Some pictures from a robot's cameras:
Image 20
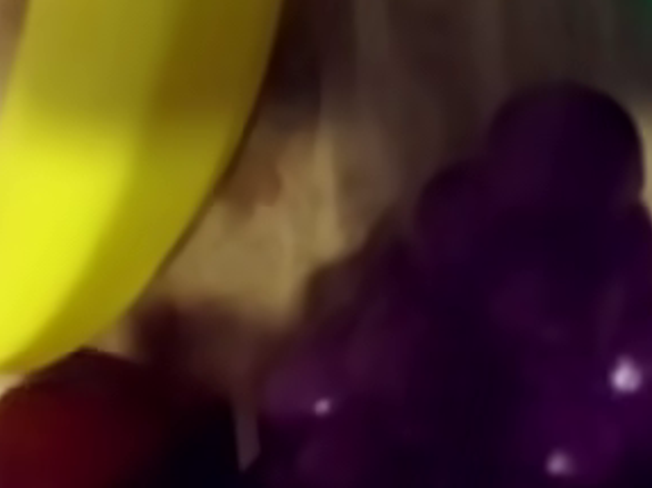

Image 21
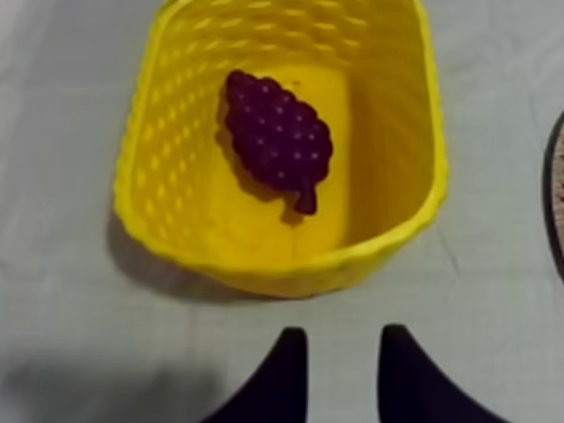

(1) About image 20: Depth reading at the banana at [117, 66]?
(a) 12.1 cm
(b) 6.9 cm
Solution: a
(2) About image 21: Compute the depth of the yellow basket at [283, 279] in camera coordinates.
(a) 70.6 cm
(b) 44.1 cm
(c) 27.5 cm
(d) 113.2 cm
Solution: c
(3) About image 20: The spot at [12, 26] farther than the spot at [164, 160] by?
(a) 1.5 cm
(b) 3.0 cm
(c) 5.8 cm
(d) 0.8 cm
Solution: b
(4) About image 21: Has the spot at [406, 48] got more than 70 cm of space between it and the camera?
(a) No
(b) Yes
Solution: a
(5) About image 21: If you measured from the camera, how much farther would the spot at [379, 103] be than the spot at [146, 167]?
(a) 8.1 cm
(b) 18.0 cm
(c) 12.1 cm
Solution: a
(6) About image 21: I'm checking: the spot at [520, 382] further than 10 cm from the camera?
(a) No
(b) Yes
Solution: b
